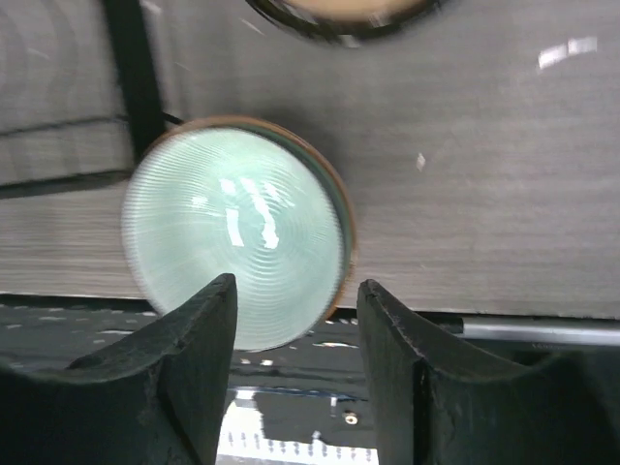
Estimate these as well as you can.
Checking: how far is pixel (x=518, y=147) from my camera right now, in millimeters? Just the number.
232
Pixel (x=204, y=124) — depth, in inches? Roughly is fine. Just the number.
8
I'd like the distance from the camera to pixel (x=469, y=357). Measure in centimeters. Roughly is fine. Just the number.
8
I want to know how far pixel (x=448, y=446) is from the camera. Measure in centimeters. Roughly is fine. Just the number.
6
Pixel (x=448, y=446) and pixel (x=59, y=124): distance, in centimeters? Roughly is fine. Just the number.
30
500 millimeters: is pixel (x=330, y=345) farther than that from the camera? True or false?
false
